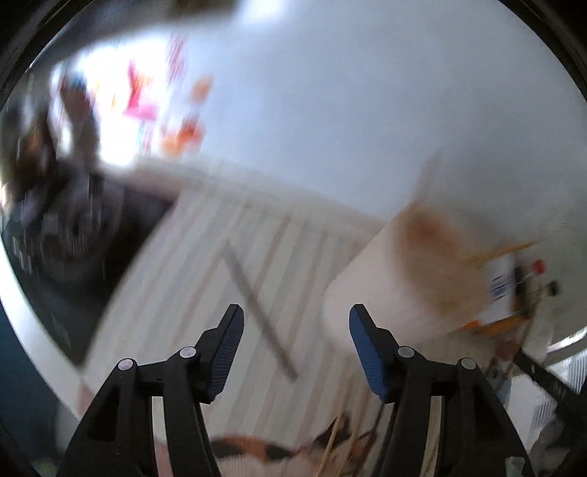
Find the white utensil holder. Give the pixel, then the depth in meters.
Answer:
(396,286), 0.179 meters

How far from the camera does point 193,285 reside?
1.049 feet

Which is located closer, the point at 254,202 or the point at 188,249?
the point at 188,249

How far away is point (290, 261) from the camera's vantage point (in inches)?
14.70

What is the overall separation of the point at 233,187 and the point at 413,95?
0.353 meters

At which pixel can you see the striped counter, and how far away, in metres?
(206, 272), 0.334 metres

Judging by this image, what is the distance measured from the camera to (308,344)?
31.8cm

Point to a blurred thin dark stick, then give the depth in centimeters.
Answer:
(257,312), 32.5 centimeters

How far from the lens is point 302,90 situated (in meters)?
0.243

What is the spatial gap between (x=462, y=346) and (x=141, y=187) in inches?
30.20

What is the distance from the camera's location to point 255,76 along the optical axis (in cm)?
23.8

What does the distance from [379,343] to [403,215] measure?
0.152 meters

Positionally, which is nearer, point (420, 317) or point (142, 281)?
point (420, 317)

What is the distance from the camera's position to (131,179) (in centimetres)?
39.0

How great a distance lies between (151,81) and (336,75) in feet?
1.074

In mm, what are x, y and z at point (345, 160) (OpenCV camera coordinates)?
(77, -135, 317)

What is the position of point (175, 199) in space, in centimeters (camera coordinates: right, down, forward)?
(-23.5, -9.8, 38.8)

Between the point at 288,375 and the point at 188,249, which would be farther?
the point at 188,249

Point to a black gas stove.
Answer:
(62, 235)

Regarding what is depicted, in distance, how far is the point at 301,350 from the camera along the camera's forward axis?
1.025 ft

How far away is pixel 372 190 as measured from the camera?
1.131 feet
